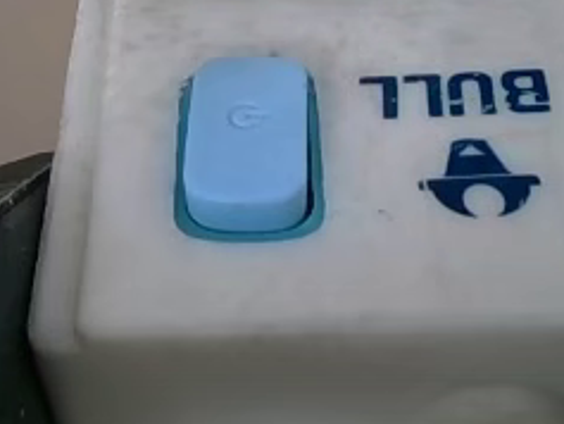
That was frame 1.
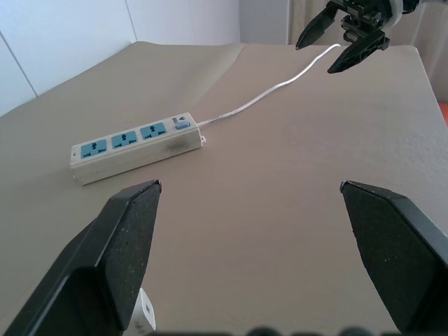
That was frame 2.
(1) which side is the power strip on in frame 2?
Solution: left
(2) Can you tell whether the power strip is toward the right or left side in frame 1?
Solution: right
